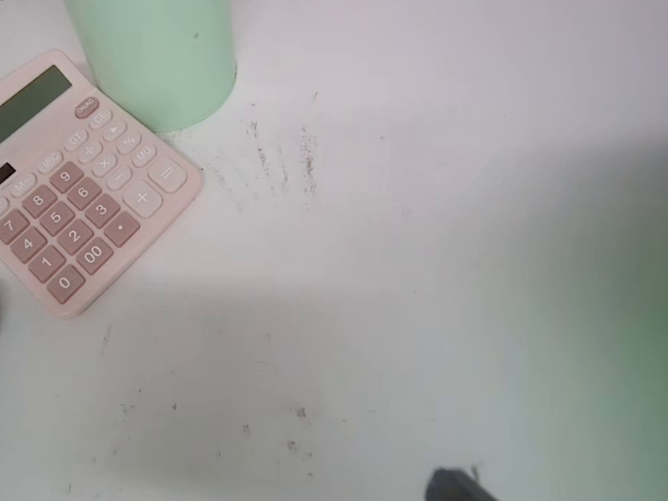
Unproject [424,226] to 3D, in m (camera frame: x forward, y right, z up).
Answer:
(0.286, 0.046, 0.013)

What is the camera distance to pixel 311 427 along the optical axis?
23.0 cm

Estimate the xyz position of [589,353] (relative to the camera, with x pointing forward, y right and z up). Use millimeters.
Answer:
(260, 110, -43)

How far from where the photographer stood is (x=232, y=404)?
23.0 cm

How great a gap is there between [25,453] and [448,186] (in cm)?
26.3

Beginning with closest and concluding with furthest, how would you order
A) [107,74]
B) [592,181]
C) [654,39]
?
[107,74] → [592,181] → [654,39]

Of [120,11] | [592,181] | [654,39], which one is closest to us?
[120,11]

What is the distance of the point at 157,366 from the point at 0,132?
6.91 inches

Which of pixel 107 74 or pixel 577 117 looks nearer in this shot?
pixel 107 74

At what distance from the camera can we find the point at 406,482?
22.6cm

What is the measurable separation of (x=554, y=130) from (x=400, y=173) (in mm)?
95

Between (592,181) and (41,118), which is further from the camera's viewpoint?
(592,181)

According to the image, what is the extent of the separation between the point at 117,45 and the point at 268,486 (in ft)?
0.730

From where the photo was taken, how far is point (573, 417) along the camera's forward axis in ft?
0.810

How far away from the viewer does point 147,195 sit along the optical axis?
0.262m

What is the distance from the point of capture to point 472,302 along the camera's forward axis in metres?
0.266

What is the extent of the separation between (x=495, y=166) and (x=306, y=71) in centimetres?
13.4

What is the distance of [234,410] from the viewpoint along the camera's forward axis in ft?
0.751

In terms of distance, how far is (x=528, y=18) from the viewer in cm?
38.0

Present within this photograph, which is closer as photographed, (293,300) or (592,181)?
(293,300)

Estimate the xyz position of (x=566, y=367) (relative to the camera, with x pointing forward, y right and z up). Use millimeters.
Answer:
(256, 99, -49)

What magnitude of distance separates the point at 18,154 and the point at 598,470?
32.9 centimetres

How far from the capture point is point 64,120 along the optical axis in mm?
270
